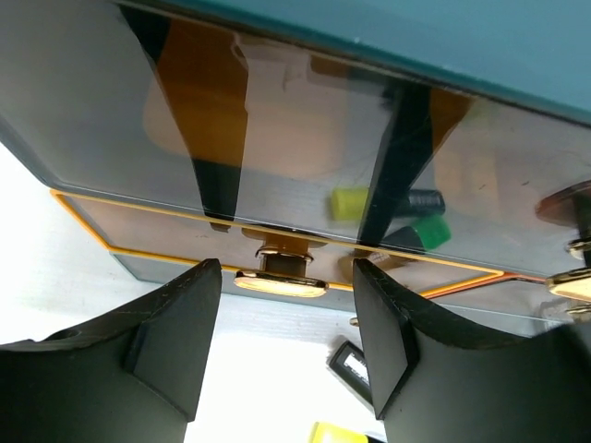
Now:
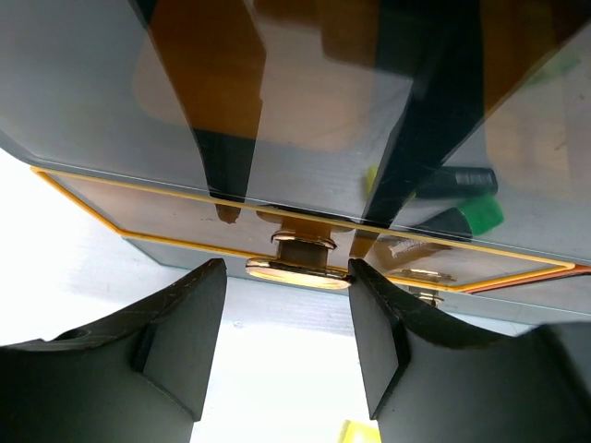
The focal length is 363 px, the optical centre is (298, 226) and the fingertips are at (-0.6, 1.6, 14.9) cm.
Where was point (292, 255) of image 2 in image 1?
[275, 267]
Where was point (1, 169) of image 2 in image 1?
out of view
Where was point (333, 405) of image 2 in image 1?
[304, 409]
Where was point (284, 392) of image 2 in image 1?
[258, 398]
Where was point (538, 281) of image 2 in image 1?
[477, 287]
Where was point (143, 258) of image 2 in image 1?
[121, 273]
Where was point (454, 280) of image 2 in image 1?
[412, 287]
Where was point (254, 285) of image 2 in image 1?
[229, 298]
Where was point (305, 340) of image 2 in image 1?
[276, 348]
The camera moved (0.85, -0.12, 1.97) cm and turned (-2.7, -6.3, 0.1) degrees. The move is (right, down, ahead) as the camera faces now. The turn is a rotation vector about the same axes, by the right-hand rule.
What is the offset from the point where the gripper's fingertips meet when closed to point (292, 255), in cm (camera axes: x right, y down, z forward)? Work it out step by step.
Match in image 1: (275, 267)
Lens distortion: small
Corrected for the turn = (275, 267) rotated by (2.7, 6.3, -0.1) degrees = (315, 250)
Shift in x = 315 - 292 = 23 px
Pixels from centre = 315 - 298 = 17 px
Depth = (focal length * move right - pixels from centre * move ahead) / shift = (363 * 0.85 - 17 * 1.97) / 23 = (308.55 - 33.49) / 23 = 275.06 / 23 = 12.0 cm
Right of the camera = (x - centre x) * depth / focal length = (292 - 298) * 12.0 / 363 = -0.2 cm
Down from the camera = (y - centre y) * depth / focal length = (255 - 226) * 12.0 / 363 = 1.0 cm
From the fingertips = (right, down, depth) - fingertips = (-0.2, 1.0, 12.0) - (-0.6, 1.6, 14.9) = (0.4, -0.6, -2.9) cm
Would closing now pinch that exact spot? no
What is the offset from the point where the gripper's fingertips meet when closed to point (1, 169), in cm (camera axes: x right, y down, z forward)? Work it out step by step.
Match in image 1: out of view, so can't triangulate
Depth ~ 24.7 cm
Right of the camera ~ -20.5 cm
Down from the camera ~ -4.0 cm
From the fingertips = (right, down, depth) - fingertips = (-20.5, -4.0, 24.7) - (-0.6, 1.6, 14.9) = (-19.9, -5.6, 9.8) cm
Would closing now pinch that exact spot? no
